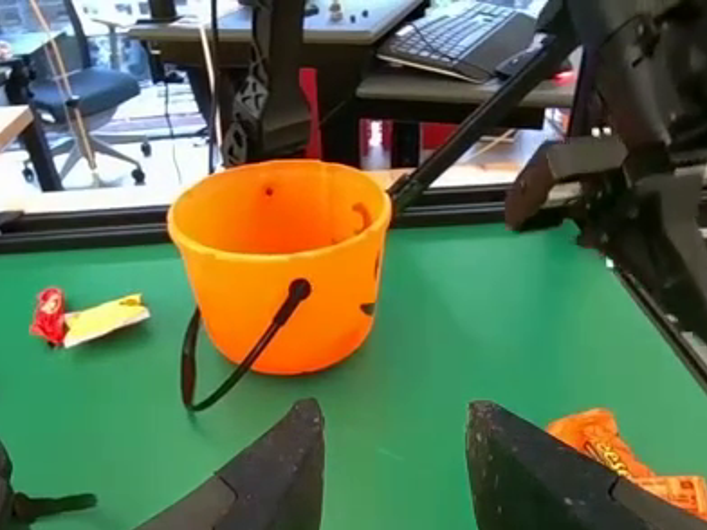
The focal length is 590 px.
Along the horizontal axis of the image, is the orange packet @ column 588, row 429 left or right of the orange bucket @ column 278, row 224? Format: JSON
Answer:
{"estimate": "right"}
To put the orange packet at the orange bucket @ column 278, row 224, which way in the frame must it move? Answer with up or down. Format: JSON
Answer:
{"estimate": "up"}
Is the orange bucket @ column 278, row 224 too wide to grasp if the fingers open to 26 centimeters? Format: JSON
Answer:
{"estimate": false}
